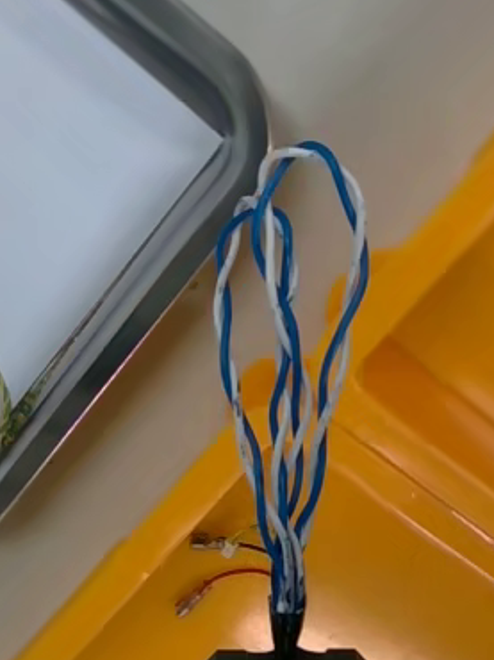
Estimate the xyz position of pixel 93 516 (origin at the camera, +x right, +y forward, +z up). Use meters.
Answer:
(-0.073, 0.339, -0.089)

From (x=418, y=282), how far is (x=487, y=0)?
11.3 centimetres

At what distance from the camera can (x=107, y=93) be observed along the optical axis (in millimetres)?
268

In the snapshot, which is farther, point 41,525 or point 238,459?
point 41,525

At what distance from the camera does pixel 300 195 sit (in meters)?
0.28

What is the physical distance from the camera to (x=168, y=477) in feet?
1.08

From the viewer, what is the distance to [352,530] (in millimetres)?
329

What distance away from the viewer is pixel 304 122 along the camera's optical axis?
0.879 ft

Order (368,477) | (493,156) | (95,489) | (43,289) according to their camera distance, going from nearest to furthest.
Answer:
(493,156) → (368,477) → (43,289) → (95,489)

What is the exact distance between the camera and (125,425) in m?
0.32

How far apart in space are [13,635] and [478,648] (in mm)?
240

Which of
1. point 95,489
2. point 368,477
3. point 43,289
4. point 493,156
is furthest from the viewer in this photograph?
point 95,489

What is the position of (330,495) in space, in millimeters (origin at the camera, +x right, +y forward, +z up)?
(39, 323, -76)

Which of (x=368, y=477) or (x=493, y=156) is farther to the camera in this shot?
(x=368, y=477)

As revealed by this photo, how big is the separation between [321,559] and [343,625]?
0.136ft

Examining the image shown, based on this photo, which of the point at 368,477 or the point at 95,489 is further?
the point at 95,489

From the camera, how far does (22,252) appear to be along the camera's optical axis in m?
0.29

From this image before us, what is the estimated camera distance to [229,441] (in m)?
0.24

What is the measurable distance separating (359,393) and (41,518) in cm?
18.6

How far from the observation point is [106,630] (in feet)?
1.18

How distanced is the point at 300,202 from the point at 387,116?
0.153ft

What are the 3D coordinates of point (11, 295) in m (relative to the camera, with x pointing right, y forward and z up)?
(-0.098, 0.299, 0.014)

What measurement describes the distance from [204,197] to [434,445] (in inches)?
4.86
